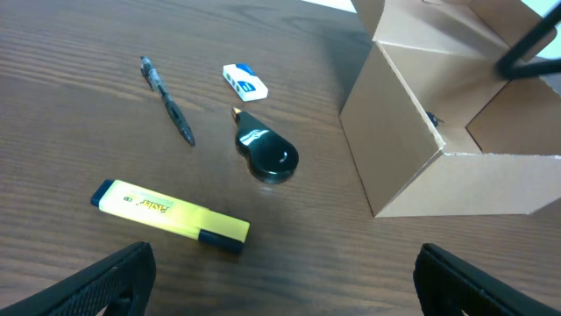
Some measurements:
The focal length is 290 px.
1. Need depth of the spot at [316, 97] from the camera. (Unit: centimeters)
~35.7 centimeters
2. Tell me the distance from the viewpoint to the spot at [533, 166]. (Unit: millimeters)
~215 millimeters
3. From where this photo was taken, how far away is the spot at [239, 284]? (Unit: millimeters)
~201 millimeters
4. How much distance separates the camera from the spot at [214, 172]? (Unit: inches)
~10.0 inches
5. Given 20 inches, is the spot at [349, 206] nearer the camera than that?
yes
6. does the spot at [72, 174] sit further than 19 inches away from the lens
no
